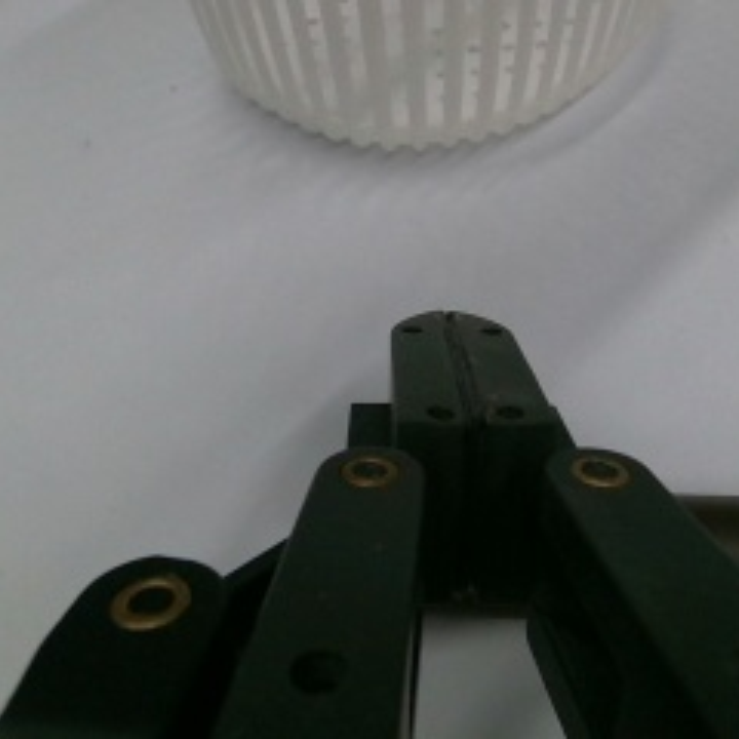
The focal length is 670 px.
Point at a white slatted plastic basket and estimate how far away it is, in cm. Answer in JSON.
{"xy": [389, 72], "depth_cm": 13.1}
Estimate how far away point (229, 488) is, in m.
0.118
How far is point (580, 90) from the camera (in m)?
0.154
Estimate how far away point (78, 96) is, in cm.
17.1
